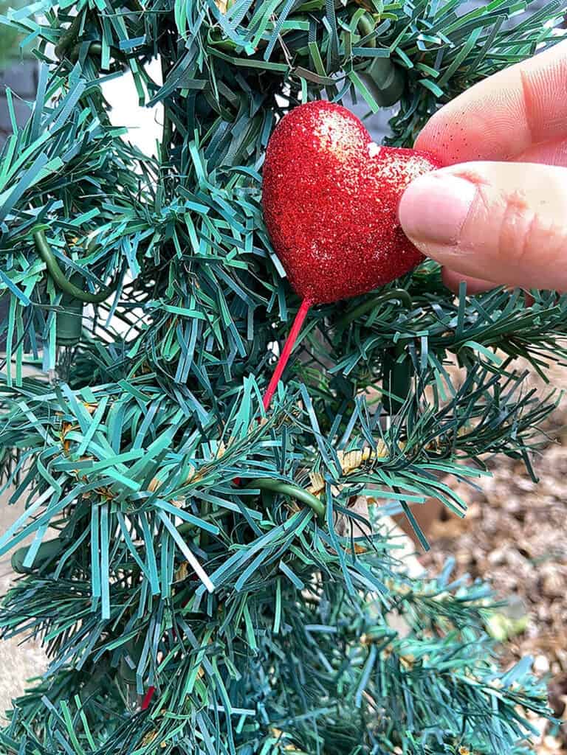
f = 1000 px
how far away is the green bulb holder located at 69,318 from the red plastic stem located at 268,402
1.6 inches
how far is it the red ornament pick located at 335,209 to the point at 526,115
2.4 inches
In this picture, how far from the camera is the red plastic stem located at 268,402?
7.1 inches
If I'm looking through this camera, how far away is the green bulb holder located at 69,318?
7.2 inches
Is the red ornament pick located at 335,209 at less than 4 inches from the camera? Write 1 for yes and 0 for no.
0
